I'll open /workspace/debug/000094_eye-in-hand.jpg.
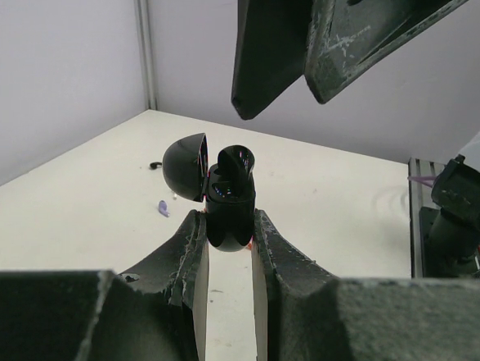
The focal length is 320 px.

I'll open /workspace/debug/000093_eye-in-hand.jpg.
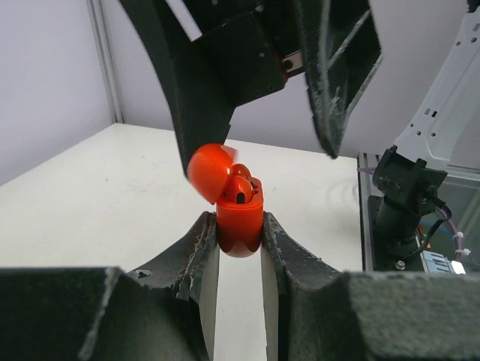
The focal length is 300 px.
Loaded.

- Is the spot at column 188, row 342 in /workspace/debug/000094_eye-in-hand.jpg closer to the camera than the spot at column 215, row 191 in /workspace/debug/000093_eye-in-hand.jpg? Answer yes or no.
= yes
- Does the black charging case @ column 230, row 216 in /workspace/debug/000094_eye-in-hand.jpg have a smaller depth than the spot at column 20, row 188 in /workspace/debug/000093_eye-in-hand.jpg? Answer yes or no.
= yes
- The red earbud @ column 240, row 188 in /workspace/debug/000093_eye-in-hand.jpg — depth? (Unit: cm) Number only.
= 12.0
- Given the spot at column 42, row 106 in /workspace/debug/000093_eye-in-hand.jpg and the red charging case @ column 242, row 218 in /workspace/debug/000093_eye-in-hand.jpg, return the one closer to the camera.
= red charging case @ column 242, row 218 in /workspace/debug/000093_eye-in-hand.jpg
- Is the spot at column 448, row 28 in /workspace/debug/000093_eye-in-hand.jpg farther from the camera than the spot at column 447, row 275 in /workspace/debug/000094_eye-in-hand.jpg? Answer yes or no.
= yes
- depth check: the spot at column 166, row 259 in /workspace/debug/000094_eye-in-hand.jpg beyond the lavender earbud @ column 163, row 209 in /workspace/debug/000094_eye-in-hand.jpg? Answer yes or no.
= no
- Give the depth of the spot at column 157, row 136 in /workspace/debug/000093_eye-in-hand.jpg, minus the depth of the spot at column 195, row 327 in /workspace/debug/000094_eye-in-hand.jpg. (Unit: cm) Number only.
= 73.2
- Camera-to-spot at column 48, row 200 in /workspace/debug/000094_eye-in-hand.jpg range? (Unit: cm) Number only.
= 55.2
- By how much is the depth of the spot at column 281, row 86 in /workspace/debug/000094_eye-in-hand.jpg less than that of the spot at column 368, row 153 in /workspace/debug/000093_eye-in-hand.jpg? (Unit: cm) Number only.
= 60.1
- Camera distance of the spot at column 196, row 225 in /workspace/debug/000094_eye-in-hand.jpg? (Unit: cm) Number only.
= 11.9
